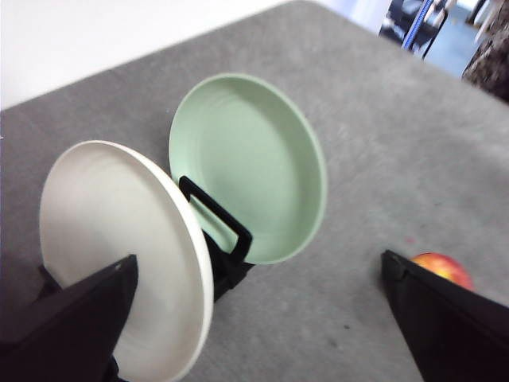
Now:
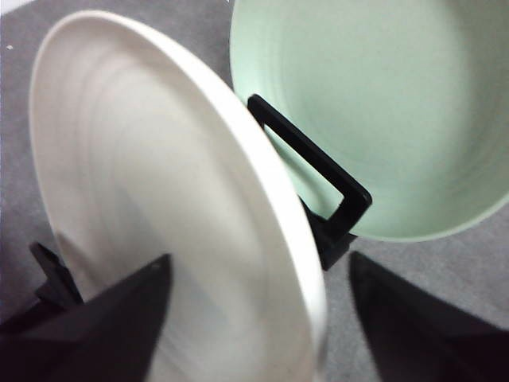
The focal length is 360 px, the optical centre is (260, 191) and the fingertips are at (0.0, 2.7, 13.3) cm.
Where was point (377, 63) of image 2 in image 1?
[252, 159]
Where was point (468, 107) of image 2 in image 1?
[296, 183]
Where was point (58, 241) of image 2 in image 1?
[47, 268]
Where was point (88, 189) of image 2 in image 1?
[74, 233]
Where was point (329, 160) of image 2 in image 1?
[228, 214]
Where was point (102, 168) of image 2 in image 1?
[88, 219]
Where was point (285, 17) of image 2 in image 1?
[202, 130]
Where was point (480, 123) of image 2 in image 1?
[302, 193]
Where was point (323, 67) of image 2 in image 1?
[224, 160]
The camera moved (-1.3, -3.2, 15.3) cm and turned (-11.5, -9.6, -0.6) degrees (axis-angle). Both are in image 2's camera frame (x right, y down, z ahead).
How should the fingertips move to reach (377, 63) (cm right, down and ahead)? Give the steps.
Match in image 1: (252, 159)
Lens distortion: small
Without the rotation = (252, 159) rotated by (11.5, 9.6, 0.6) degrees = (315, 83)
Parallax in x = 315 - 377 = -62 px
Pixels from centre = 315 - 260 = 55 px
Depth = (focal length * move right - pixels from centre * move ahead) / parallax = (360 * (-1.3) - 55 * 15.3) / (-62) = (-468 - 841.5) / (-62) = -1309.5 / (-62) = 21.1 cm
Right of the camera = (x - centre x) * depth / focal length = (377 - 260) * 21.1 / 360 = 6.9 cm
Down from the camera = (y - centre y) * depth / focal length = (63 - 191) * 21.1 / 360 = -7.5 cm
From the fingertips = (right, down, depth) - fingertips = (6.9, -7.5, 21.1) - (0.0, 2.7, 13.3) = (6.9, -10.2, 7.8) cm
Between the fingers? no
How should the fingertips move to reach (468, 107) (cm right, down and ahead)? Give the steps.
Match in image 1: (296, 183)
Lens distortion: small
Without the rotation = (296, 183) rotated by (11.5, 9.6, 0.6) degrees = (361, 108)
Parallax in x = 361 - 468 = -107 px
Pixels from centre = 361 - 260 = 101 px
Depth = (focal length * move right - pixels from centre * move ahead) / parallax = (360 * (-1.3) - 101 * 15.3) / (-107) = (-468 - 1545.3) / (-107) = -2013.3 / (-107) = 18.8 cm
Right of the camera = (x - centre x) * depth / focal length = (468 - 260) * 18.8 / 360 = 10.9 cm
Down from the camera = (y - centre y) * depth / focal length = (107 - 191) * 18.8 / 360 = -4.4 cm
From the fingertips = (right, down, depth) - fingertips = (10.9, -4.4, 18.8) - (0.0, 2.7, 13.3) = (10.9, -7.1, 5.5) cm
Between the fingers? no
